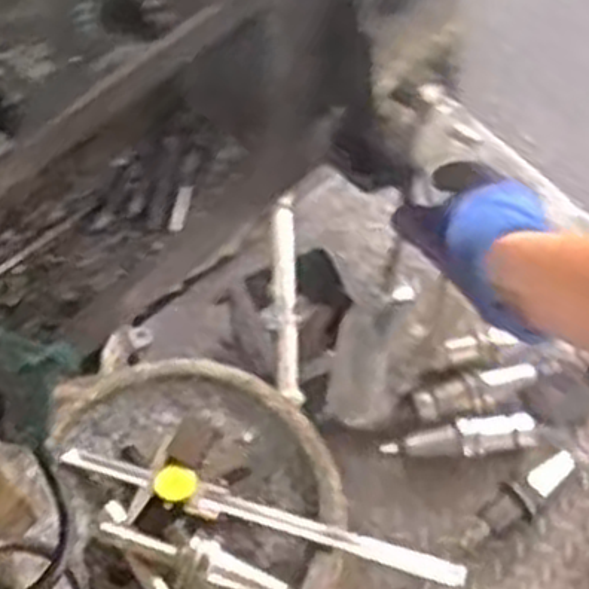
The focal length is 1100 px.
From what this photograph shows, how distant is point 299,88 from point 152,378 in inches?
19.50

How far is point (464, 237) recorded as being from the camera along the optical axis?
2.091 feet

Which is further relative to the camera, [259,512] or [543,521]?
[543,521]

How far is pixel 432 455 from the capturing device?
4.470ft

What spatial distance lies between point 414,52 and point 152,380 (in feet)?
1.753

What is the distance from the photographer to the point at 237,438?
106.3 cm

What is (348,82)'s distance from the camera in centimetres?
68.0

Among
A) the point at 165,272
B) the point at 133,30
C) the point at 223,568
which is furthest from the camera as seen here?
the point at 223,568

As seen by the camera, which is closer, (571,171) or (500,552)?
(500,552)

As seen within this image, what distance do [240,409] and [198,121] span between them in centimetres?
43.3

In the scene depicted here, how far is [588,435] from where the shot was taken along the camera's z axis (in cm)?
135.7

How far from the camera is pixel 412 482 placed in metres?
1.369

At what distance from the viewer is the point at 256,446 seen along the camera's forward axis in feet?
3.476

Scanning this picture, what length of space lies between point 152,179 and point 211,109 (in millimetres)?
66

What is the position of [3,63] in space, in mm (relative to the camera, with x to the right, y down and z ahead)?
(-114, -90, 424)

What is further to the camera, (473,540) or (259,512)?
(473,540)

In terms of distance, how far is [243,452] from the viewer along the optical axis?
1061 mm

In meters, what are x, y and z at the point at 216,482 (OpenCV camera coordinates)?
(-0.075, 0.179, 1.058)

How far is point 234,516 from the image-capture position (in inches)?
39.83

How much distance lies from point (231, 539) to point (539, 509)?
0.476 meters

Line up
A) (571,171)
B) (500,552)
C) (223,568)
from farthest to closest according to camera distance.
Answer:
(571,171), (500,552), (223,568)

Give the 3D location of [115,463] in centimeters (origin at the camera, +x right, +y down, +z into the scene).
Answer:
(-16.8, 15.8, 103.6)

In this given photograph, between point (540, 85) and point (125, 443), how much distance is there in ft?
3.713
